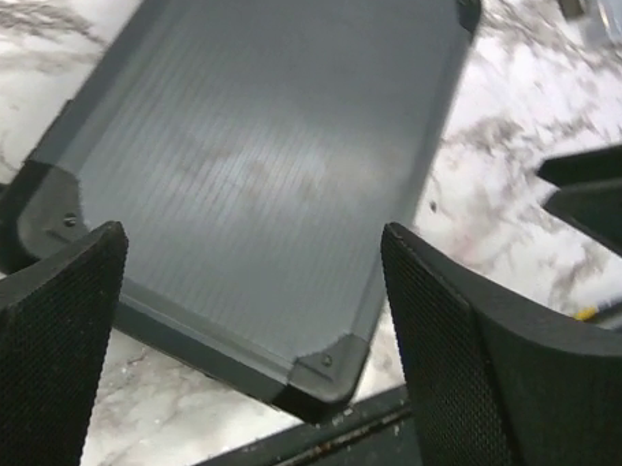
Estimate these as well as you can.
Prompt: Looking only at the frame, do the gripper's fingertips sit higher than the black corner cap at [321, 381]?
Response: yes

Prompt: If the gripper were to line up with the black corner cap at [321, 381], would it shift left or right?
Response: right

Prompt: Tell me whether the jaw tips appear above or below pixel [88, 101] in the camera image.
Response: below

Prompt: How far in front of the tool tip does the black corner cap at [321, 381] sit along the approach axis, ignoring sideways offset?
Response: 0.5 in

